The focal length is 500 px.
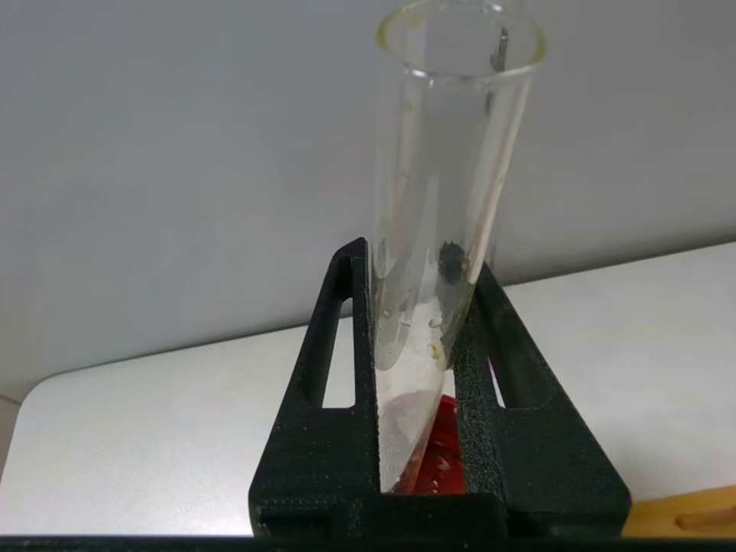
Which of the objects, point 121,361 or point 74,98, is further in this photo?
point 121,361

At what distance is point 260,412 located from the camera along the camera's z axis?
358 millimetres

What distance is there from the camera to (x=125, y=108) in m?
0.215

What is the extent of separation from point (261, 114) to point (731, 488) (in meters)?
0.327

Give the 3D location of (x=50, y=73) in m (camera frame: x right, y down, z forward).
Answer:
(-0.129, -0.082, 0.197)

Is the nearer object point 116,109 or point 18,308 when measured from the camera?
point 116,109

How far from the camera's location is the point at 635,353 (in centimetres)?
33.4

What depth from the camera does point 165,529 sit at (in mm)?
327

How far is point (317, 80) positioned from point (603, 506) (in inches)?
7.81

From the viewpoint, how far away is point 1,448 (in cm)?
51.3

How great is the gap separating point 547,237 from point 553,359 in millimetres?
84

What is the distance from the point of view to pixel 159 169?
0.804 feet

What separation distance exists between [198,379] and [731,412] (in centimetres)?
36.3

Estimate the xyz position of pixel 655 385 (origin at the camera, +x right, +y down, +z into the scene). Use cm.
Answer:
(18.6, 7.1, 32.2)

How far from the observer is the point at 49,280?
30.6cm

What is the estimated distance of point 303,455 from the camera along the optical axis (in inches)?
2.90

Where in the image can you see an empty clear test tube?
[447, 176]

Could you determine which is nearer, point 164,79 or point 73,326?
point 164,79
